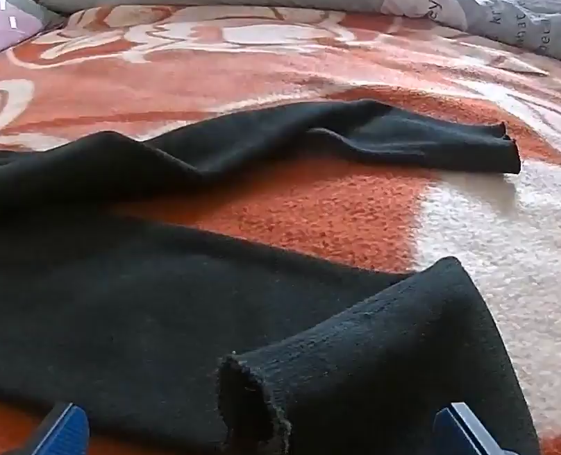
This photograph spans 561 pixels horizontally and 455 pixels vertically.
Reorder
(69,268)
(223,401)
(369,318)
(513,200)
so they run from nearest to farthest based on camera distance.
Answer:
1. (223,401)
2. (369,318)
3. (69,268)
4. (513,200)

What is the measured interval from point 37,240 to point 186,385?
6.40 inches

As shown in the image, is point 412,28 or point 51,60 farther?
point 412,28

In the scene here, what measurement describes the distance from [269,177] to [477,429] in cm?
25.6

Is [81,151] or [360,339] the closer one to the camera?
[360,339]

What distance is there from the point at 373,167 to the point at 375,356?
222mm

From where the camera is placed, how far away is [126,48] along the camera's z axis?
0.725m

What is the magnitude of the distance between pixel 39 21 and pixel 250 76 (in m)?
0.960

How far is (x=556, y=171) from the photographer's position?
36.2 centimetres

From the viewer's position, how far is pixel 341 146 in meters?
0.344

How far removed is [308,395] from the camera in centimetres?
12.3

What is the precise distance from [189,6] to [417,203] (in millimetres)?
928

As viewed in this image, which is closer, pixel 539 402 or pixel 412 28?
pixel 539 402

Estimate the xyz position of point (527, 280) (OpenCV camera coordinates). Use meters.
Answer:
(0.158, 0.029, 0.239)

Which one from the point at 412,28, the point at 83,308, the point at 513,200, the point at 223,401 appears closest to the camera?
the point at 223,401

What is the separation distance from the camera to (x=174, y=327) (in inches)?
7.71

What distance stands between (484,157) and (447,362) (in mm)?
240

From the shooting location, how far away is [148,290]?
0.216 metres

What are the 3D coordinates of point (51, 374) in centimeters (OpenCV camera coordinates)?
(-10.8, 6.6, 17.1)

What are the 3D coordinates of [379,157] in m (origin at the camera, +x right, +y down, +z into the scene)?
(0.081, -0.059, 0.341)

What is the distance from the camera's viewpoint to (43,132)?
44.8 cm

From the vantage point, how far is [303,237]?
265 millimetres

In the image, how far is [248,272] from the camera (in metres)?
0.227
